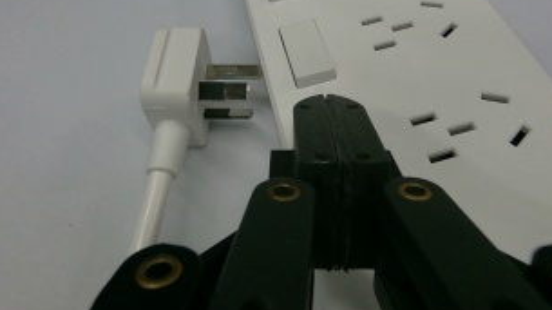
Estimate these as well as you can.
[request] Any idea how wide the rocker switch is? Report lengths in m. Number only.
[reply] 0.013
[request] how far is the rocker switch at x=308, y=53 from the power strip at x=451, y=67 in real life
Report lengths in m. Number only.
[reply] 0.047
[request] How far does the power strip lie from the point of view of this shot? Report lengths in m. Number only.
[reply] 0.128
